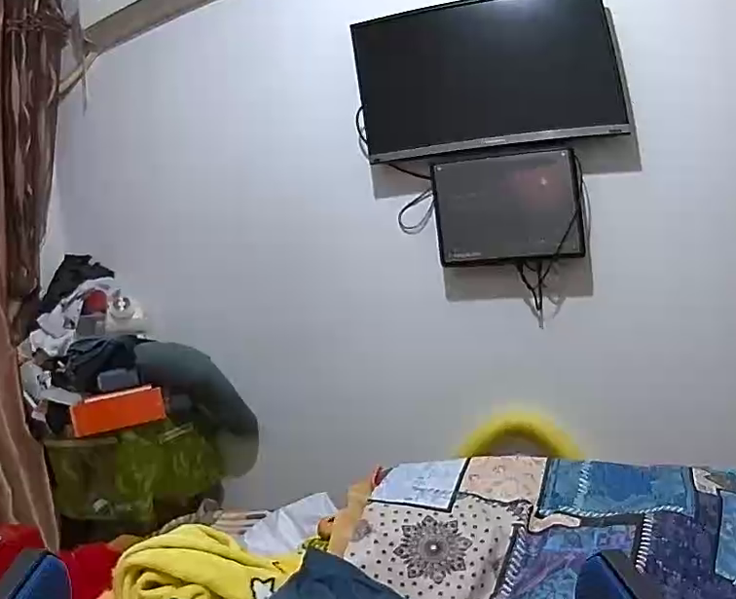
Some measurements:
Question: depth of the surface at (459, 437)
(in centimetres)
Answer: 172.2 centimetres

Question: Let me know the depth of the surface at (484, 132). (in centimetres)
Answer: 156.1 centimetres

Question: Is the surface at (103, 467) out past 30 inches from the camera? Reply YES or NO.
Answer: YES

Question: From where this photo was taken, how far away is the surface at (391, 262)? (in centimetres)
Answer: 175.5 centimetres

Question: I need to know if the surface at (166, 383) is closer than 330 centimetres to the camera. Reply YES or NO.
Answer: YES

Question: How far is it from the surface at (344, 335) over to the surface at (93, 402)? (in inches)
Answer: 30.1 inches

